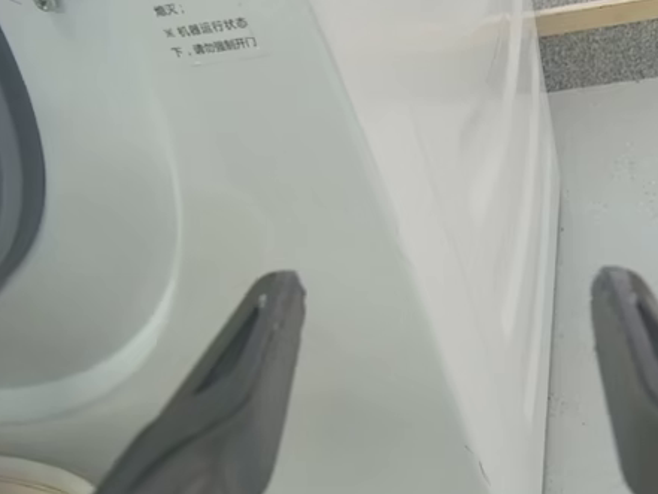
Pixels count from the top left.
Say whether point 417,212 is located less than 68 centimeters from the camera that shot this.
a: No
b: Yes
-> b
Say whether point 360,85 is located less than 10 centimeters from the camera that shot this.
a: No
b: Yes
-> a
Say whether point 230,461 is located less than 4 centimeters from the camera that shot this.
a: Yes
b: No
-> b
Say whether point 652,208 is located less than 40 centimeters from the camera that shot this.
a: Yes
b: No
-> b
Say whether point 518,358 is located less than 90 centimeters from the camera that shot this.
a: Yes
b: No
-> a
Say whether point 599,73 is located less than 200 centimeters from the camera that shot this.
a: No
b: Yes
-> b
